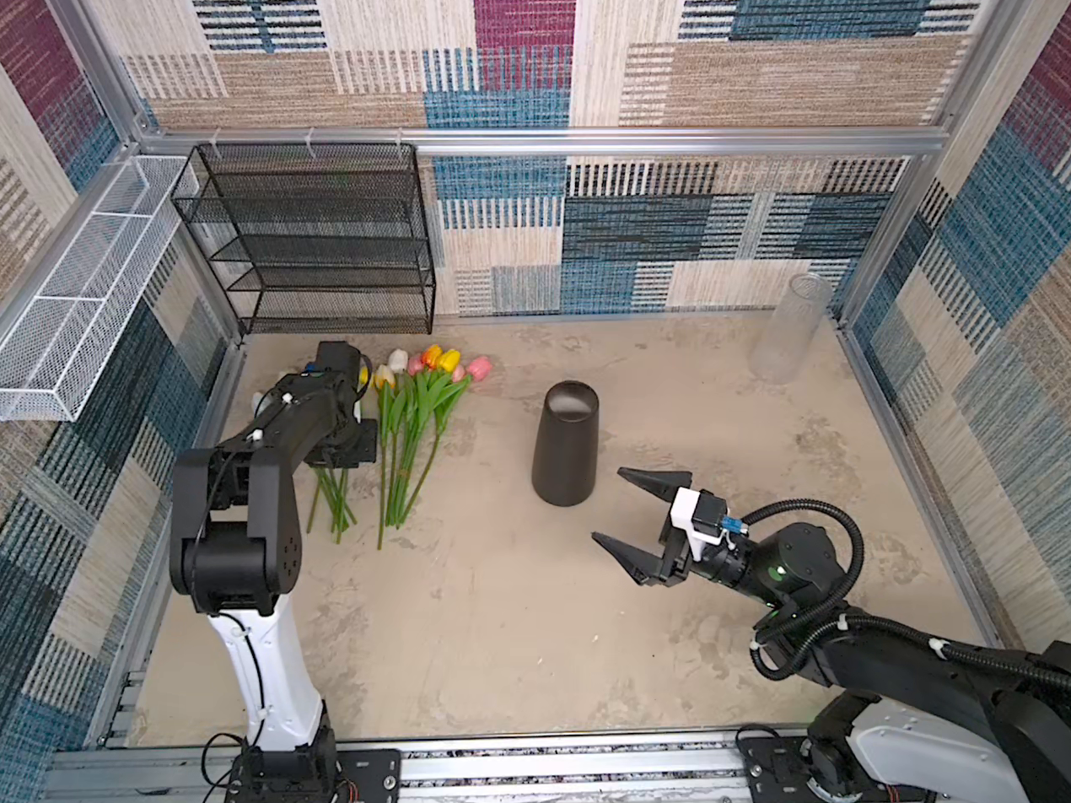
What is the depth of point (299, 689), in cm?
62.9
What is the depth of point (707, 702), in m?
0.808
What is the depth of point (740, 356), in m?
1.190
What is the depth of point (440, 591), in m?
0.897
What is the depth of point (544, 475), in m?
0.984
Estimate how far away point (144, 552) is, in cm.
95.9
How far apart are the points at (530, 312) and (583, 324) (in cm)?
11.0
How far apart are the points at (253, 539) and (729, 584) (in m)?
0.476
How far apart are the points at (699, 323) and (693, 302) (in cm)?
5.7
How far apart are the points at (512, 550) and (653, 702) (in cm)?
27.4
